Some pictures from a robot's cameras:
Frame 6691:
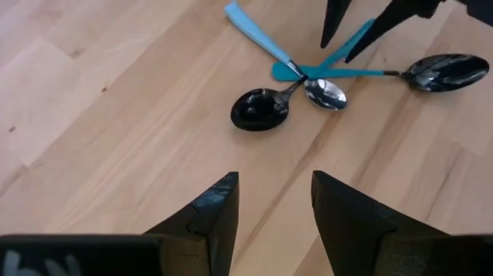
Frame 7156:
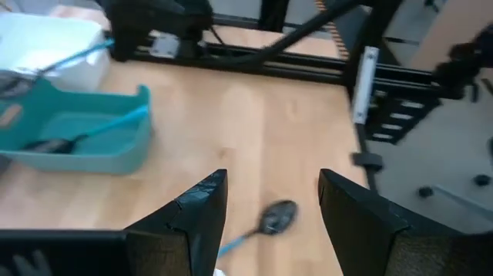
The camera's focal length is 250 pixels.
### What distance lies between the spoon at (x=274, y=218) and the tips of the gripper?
About 0.271 metres.

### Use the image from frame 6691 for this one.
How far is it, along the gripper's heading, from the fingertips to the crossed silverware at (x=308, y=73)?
Close to 0.160 metres.

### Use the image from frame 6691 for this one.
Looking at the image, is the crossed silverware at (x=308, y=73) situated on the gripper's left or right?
The crossed silverware at (x=308, y=73)? right.

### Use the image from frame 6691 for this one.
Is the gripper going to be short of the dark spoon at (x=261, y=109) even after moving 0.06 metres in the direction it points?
Yes.

